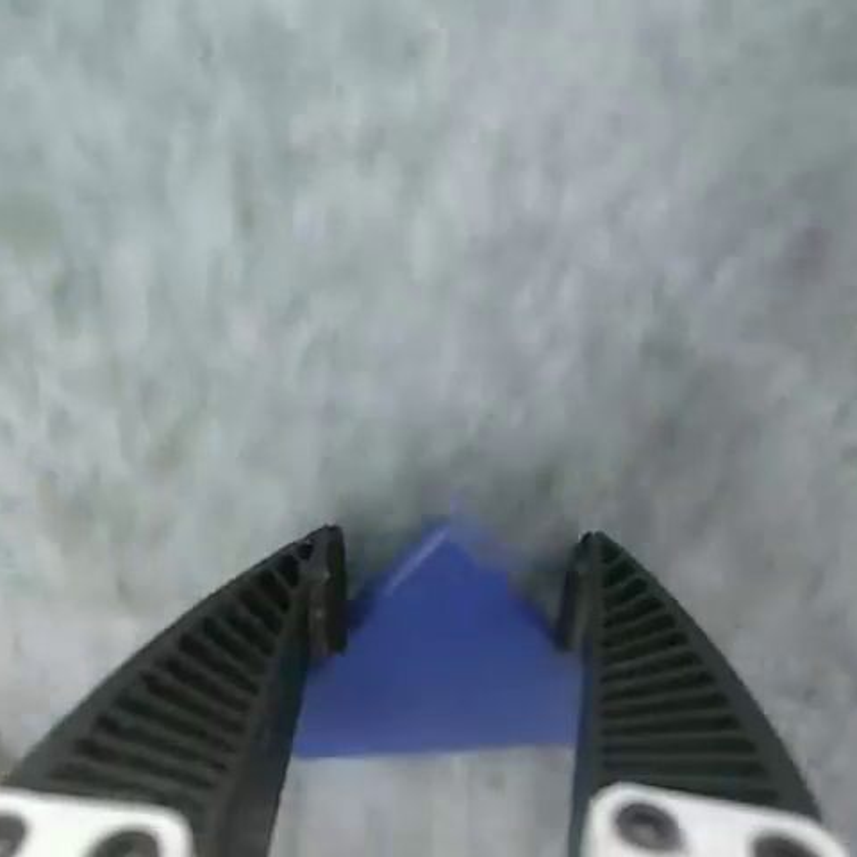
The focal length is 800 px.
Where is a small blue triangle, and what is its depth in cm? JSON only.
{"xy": [450, 668], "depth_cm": 12.1}
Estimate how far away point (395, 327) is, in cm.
12.2
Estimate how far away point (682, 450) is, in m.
0.129
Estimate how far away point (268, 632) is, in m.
0.103
